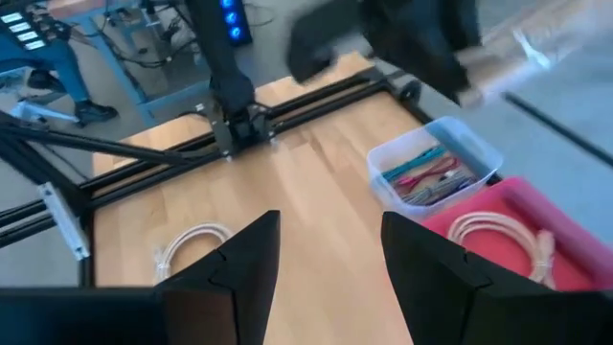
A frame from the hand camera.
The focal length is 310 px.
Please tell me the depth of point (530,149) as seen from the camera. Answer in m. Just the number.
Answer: 1.66
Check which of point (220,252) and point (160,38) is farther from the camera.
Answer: point (160,38)
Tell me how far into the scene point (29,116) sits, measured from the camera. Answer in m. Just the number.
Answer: 1.99
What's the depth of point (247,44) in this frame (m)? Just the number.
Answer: 2.67
